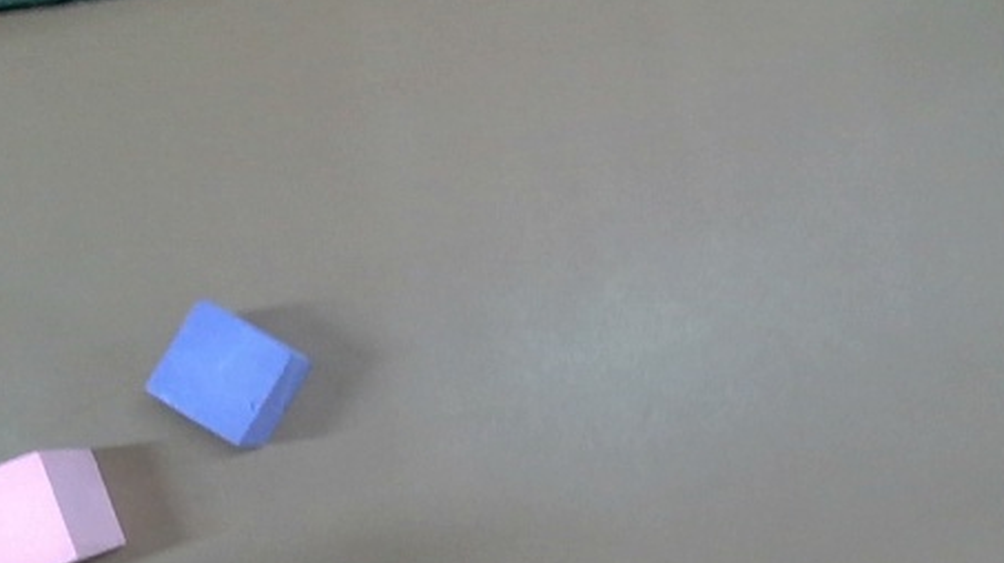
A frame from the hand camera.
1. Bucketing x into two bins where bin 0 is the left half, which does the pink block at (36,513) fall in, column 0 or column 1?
column 0
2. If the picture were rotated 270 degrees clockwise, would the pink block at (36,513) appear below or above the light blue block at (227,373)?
below
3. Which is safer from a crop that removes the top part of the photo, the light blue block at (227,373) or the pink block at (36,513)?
the pink block
